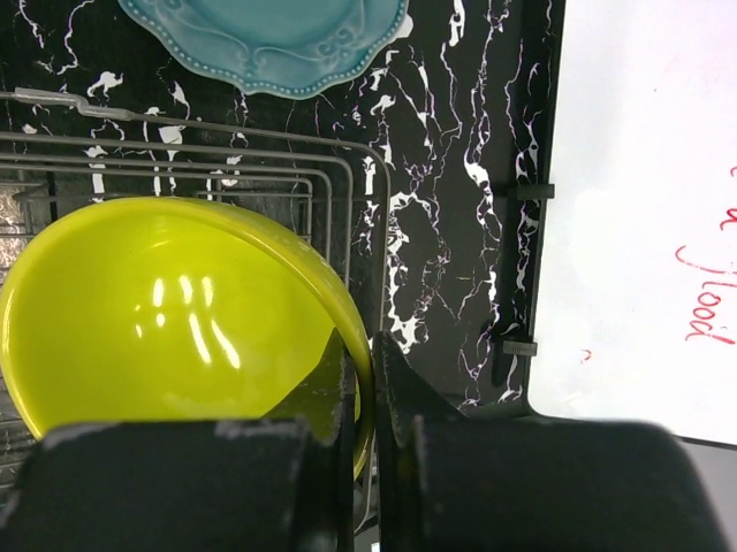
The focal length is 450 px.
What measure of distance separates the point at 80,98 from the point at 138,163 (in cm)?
4.9

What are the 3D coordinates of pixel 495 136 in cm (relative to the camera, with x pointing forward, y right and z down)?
(39.4, 10.8, -12.7)

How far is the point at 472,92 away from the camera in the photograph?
1.235 feet

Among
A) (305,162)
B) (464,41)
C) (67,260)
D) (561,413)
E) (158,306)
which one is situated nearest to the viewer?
(67,260)

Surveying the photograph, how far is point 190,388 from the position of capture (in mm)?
167

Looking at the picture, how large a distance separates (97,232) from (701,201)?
0.420 metres

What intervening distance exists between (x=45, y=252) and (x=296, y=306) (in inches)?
2.99

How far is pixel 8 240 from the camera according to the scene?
0.283 metres

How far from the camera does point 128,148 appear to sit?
296 mm

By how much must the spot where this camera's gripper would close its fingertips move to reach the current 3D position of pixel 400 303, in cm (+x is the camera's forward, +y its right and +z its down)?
(24.9, 2.6, 0.0)

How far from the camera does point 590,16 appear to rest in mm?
357

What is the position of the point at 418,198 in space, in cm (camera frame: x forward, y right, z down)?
(38.1, 3.8, -7.0)

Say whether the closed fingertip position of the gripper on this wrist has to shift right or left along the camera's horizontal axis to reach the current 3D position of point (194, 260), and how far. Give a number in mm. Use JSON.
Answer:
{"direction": "left", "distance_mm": 61}

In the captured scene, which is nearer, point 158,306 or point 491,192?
point 158,306

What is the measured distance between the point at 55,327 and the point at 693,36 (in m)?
0.445

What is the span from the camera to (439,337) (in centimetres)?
42.2

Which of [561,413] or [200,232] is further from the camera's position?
[561,413]

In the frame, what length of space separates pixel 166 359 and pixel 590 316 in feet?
1.203

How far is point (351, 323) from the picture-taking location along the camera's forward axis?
116mm

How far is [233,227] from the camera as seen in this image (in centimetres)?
11.3

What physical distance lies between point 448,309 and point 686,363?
0.213 m

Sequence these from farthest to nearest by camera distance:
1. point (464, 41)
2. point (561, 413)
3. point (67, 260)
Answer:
1. point (561, 413)
2. point (464, 41)
3. point (67, 260)

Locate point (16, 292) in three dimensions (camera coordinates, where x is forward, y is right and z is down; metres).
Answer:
(0.124, -0.099, 0.003)

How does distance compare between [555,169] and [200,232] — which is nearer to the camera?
[200,232]

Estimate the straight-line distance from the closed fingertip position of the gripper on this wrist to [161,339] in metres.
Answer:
0.076

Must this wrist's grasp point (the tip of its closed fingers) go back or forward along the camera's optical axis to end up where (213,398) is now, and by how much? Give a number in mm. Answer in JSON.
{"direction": "forward", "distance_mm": 19}

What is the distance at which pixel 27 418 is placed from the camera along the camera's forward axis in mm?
133
